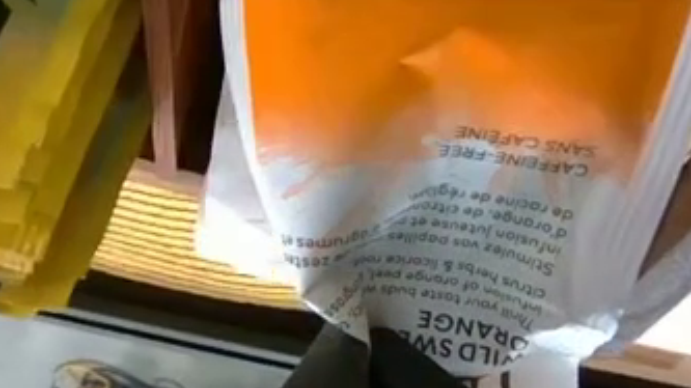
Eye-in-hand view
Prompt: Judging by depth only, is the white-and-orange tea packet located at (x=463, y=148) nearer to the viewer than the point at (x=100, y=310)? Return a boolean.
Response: True

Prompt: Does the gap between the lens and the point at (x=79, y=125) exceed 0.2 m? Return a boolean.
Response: False

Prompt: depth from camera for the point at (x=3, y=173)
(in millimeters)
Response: Around 91 mm.

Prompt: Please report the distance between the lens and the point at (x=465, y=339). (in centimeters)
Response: About 10.8 cm.

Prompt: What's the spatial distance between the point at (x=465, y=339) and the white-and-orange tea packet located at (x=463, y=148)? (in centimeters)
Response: Looks like 3.1 cm.

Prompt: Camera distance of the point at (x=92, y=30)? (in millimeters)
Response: About 97 mm.

